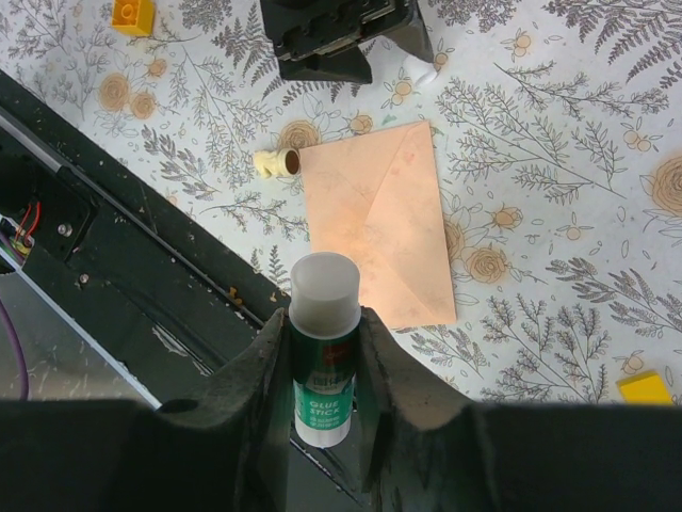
Relative to the camera, is point (259, 386) nearer than point (475, 214)? (yes/no)
=> yes
Measure how far point (28, 257) and point (507, 205) are from each other. No need to be exact.
=> ~19 inches
how far is it point (475, 214) to point (390, 56)
No need to be exact.
=> ~6 inches
